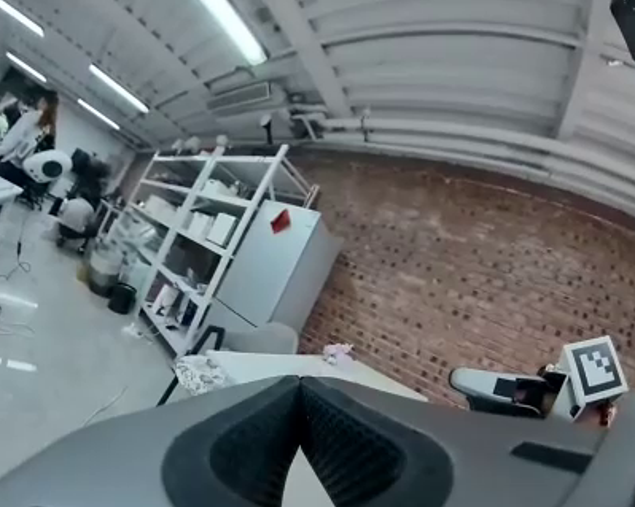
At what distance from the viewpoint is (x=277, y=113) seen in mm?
2348

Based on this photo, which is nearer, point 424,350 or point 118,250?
point 424,350

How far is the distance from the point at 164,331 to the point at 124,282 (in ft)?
2.89

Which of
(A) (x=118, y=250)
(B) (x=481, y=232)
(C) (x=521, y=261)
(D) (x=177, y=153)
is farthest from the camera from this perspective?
(D) (x=177, y=153)

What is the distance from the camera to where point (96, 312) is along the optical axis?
160.8cm

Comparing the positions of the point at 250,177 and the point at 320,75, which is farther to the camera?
the point at 250,177

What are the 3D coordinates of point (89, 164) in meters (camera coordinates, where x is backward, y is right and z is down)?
(-4.276, -5.534, -2.266)

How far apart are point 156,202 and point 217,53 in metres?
1.96

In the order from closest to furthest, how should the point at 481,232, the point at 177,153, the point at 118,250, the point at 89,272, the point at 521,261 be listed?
the point at 521,261, the point at 481,232, the point at 89,272, the point at 118,250, the point at 177,153

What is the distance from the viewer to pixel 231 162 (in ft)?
7.25

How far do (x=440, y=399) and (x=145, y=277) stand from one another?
2.83 m

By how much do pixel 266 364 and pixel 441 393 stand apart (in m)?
1.34

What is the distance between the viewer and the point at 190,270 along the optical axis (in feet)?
6.47

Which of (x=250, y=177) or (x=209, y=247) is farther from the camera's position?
(x=250, y=177)

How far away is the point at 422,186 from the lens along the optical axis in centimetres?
200.3

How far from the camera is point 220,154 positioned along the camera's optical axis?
7.733 ft

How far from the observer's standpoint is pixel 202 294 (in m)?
1.74

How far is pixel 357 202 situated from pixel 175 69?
2968mm

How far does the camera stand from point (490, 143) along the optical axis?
157.6 centimetres

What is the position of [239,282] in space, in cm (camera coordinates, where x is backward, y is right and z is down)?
(-163.6, -55.1, 20.3)

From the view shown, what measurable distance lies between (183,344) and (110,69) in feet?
15.80

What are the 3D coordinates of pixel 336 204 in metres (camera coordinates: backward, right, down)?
(-2.302, 0.187, -0.477)

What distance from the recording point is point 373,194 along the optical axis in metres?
2.18
